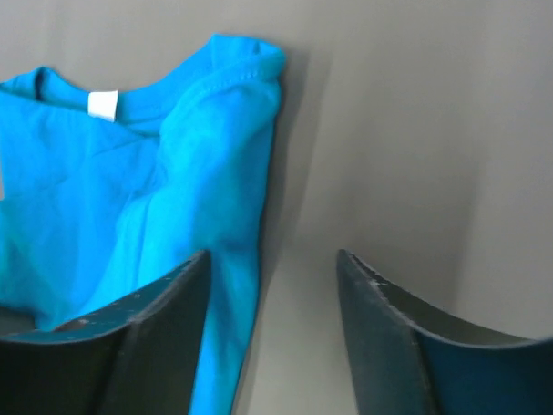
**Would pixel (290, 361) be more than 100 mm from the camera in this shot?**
Yes

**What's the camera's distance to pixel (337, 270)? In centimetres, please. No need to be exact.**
15 cm

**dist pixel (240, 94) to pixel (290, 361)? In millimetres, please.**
119 mm

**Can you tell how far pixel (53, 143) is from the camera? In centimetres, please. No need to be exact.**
23 cm

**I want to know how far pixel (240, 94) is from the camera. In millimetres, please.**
149 mm

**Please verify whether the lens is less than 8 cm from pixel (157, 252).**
No

